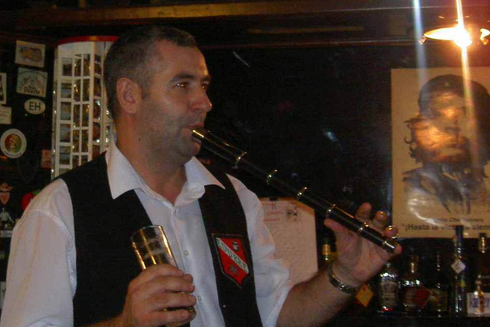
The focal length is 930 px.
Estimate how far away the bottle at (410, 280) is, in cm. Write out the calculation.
Opposite edges: (413, 254), (409, 313)
True size: about 21.5 cm
Apparent size = sqrt((413 - 409)^2 + (313 - 254)^2) = 59 px
Depth = focal length * true size / apparent size = 930 * 21.5 / 59 = 338.9 cm
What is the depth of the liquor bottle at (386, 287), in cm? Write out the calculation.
Opposite edges: (389, 261), (387, 313)
True size: about 19.0 cm
Apparent size = sqrt((389 - 387)^2 + (313 - 261)^2) = 52 px
Depth = focal length * true size / apparent size = 930 * 19.0 / 52 = 339.8 cm
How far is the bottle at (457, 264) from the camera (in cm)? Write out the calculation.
Opposite edges: (459, 225), (459, 316)
True size: about 32.8 cm
Apparent size = 316 - 225 = 91 px
Depth = focal length * true size / apparent size = 930 * 32.8 / 91 = 335.2 cm
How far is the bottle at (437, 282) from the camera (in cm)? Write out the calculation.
Opposite edges: (439, 250), (435, 313)
True size: about 22.9 cm
Apparent size = sqrt((439 - 435)^2 + (313 - 250)^2) = 63 px
Depth = focal length * true size / apparent size = 930 * 22.9 / 63 = 338.0 cm
